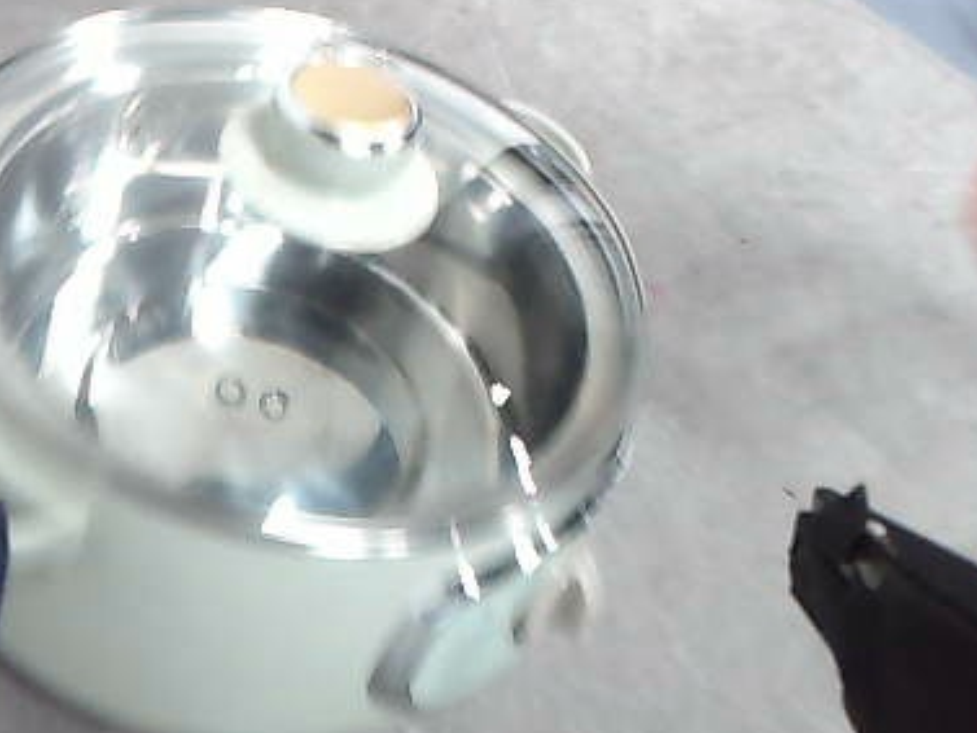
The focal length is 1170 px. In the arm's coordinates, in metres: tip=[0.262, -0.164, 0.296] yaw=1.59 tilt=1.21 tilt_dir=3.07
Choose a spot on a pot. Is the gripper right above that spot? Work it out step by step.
Pot: at (275, 309)
Going straight down, the gripper lands: below the picture
Gap right in the picture ≈ 0.001 m
Gap up in the picture ≈ 0.289 m
Picture right, in the arm's axes = (cos(yaw), sin(yaw)) = (cos(1.59), sin(1.59)) = (-0.019, 1.000)
Picture up, in the arm's axes = (-sin(yaw), cos(yaw)) = (-1.000, -0.019)
Move = gap right × picture right + gap up × picture up = 0.001 × (-0.019, 1.000) + 0.289 × (-1.000, -0.019) = (-0.289, -0.004) m
Target = tip + move = (0.262, -0.164) + (-0.289, -0.004) = (-0.027, -0.168) m
Distance to move = √((-0.289)² + (-0.004)²) = 0.289 m
Lined up (within 0.02 m)? 0.289 ≥ 0.02, so no
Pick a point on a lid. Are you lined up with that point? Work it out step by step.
Lid: at (379, 322)
Going straight down, the gripper lands: below the picture
Gap right in the picture ≈ 0.046 m
Gap up in the picture ≈ 0.292 m
Picture right, in the arm's axes = (cos(yaw), sin(yaw)) = (cos(1.59), sin(1.59)) = (-0.019, 1.000)
Picture up, in the arm's axes = (-sin(yaw), cos(yaw)) = (-1.000, -0.019)
Move = gap right × picture right + gap up × picture up = 0.046 × (-0.019, 1.000) + 0.292 × (-1.000, -0.019) = (-0.293, 0.040) m
Target = tip + move = (0.262, -0.164) + (-0.293, 0.040) = (-0.031, -0.124) m
Distance to move = √((-0.293)² + 0.040²) = 0.296 m
Lined up (within 0.02 m)? 0.296 ≥ 0.02, so no
